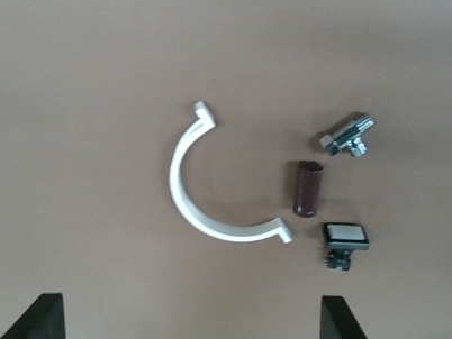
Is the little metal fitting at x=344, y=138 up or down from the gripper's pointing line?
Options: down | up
up
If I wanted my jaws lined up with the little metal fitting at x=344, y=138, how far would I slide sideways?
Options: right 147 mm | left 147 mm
right 147 mm
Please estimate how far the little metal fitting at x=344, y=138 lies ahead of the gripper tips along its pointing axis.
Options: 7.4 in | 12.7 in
12.7 in
